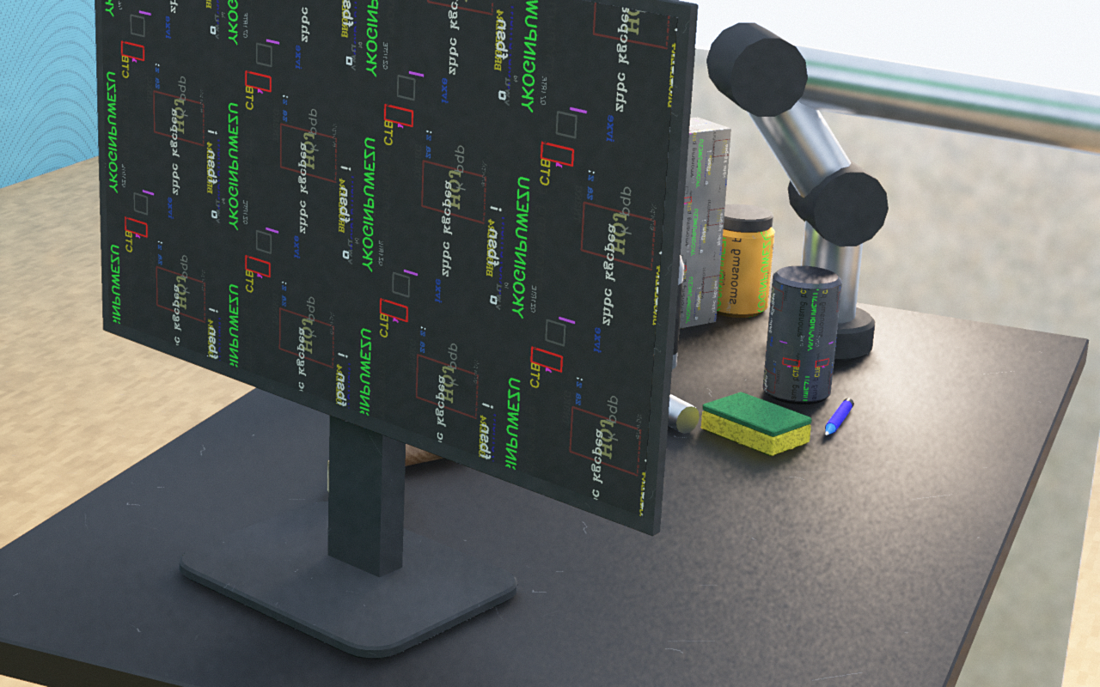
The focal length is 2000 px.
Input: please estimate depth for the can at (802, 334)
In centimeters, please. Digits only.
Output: 190
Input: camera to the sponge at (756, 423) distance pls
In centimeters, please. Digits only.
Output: 180
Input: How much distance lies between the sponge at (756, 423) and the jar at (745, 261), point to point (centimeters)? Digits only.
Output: 38
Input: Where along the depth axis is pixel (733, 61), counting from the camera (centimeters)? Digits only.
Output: 193
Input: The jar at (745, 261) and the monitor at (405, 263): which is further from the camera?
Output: jar
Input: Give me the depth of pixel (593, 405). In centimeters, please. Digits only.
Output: 131
